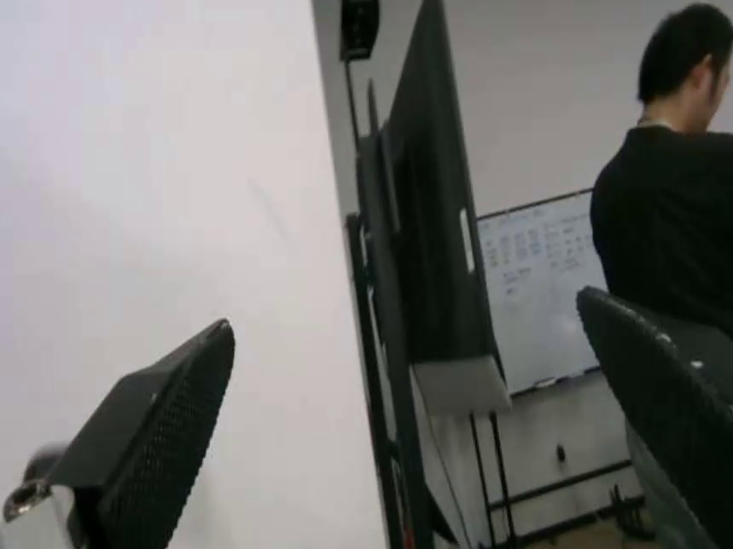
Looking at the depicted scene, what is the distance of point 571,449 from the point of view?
2910mm

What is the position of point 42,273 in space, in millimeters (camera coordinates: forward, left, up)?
(636, 505, 2)

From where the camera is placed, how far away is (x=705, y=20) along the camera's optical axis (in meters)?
1.048

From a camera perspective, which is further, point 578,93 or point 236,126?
point 578,93

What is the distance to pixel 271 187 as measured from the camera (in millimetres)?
703

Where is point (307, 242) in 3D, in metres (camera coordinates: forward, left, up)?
(0.707, 0.101, 0.040)

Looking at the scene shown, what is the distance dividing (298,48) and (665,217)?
3.172 feet

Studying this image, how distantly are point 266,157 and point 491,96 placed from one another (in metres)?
2.724

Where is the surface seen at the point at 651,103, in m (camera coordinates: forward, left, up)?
(1.137, -0.791, 0.357)

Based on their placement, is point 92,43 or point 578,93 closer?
point 92,43

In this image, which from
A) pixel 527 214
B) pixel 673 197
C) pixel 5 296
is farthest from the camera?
pixel 527 214

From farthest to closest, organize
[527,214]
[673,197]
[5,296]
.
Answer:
[527,214] > [673,197] > [5,296]

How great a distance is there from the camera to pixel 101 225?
2.152 ft

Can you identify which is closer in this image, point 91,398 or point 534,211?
point 91,398

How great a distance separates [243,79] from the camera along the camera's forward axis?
2.320 ft

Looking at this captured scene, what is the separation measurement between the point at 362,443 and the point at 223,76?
1.724 ft

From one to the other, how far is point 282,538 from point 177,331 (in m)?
0.307

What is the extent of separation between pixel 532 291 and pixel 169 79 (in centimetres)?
273.9

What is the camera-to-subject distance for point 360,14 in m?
1.074

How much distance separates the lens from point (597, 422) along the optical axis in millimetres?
2940

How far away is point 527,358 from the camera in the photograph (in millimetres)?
2920

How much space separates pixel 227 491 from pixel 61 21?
2.080 feet

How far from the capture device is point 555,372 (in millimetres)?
2932
